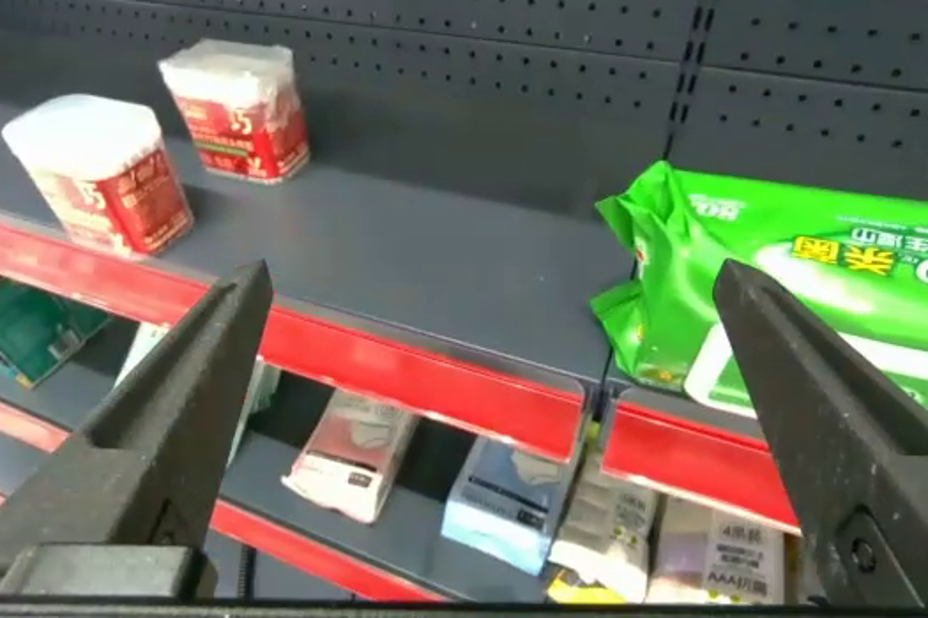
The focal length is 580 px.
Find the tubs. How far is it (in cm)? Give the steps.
Pixel: (105, 168)
Edges: (60, 98), (160, 247)
Size in the image = √((160 - 60)² + (247 - 98)²) = 179 px
Actual size ≈ 11.2 cm
Depth = focal length · actual size / size in the image = 580 · 11.2 / 179 = 36.3 cm
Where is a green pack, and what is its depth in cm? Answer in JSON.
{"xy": [838, 292], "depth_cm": 20.3}
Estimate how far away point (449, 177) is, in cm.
44.6
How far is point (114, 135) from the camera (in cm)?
34.6
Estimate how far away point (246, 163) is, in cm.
43.5
